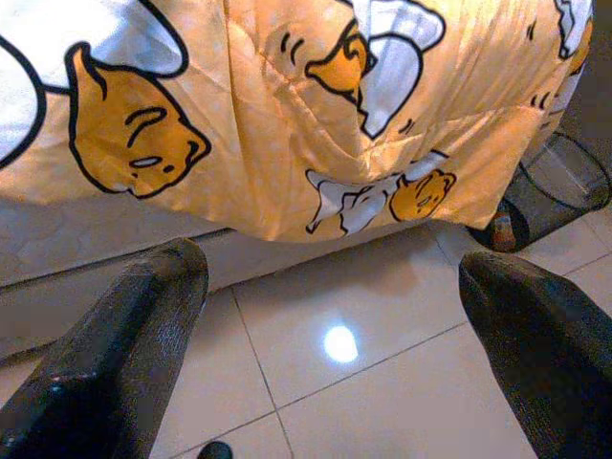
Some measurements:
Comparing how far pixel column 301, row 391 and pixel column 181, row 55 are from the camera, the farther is pixel column 301, row 391.
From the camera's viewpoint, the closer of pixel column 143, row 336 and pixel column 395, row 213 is pixel column 143, row 336.
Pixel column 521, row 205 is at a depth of 959mm.
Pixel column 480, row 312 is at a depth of 94mm.
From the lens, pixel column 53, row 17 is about 278mm away.
